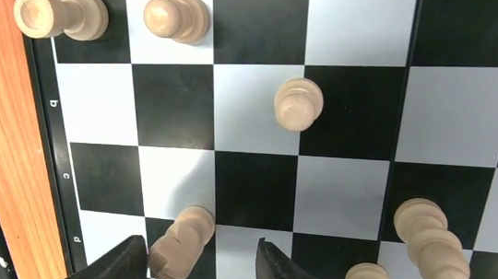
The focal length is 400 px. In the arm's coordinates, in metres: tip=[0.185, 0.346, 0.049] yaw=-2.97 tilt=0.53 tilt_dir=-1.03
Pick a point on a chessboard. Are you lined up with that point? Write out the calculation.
Chessboard: at (456, 67)
Going straight down, the gripper lands at: (199, 247)
Gap right in the picture ≈ 0.080 m
Gap up in the picture ≈ 0.063 m
Picture right, in the arm's axes = (cos(yaw), sin(yaw)) = (cos(-2.97), sin(-2.97)) = (-0.985, -0.171)
Picture up, in the arm's axes = (-sin(yaw), cos(yaw)) = (0.171, -0.985)
Move = gap right × picture right + gap up × picture up = 0.080 × (-0.985, -0.171) + 0.063 × (0.171, -0.985) = (-0.068, -0.076) m
Target = tip + move = (0.185, 0.346) + (-0.068, -0.076) = (0.117, 0.270) m
Distance to move = √((-0.068)² + (-0.076)²) = 0.102 m
Lined up (within 0.02 m)? 0.102 ≥ 0.02, so no
